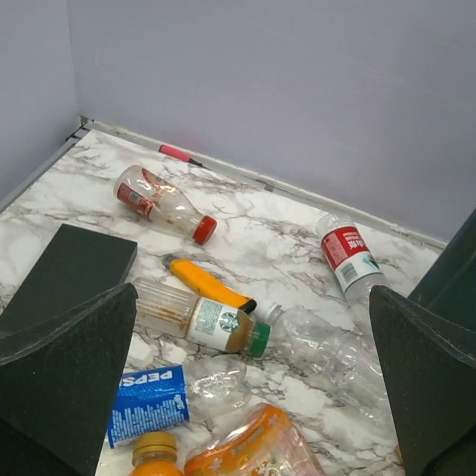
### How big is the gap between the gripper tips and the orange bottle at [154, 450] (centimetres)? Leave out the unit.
28.3

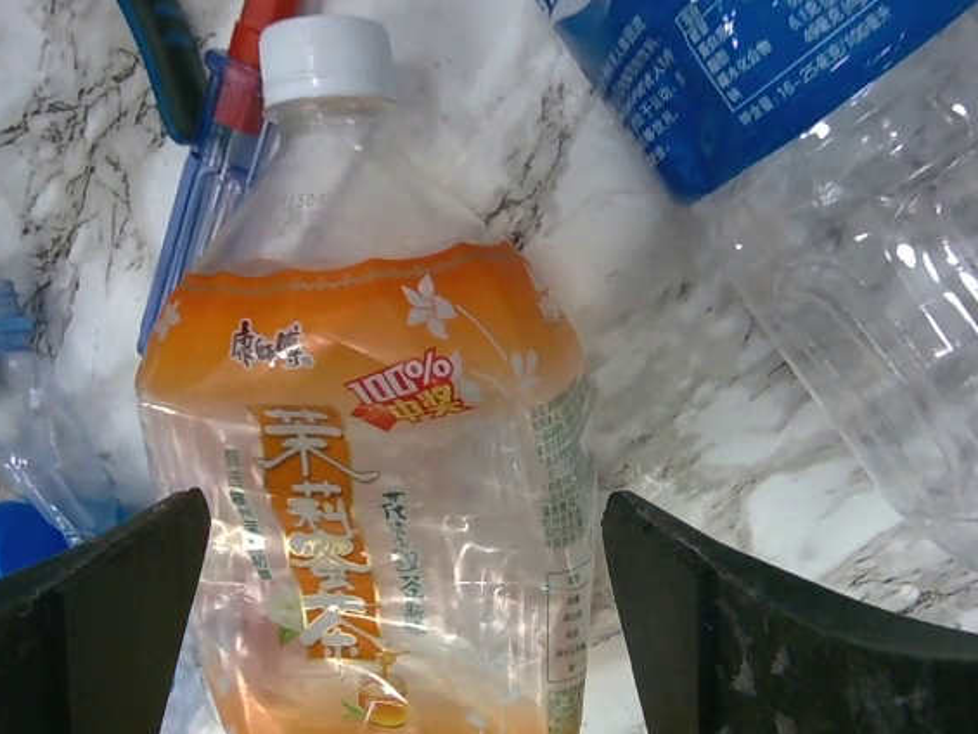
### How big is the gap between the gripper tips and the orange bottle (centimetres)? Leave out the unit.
3.3

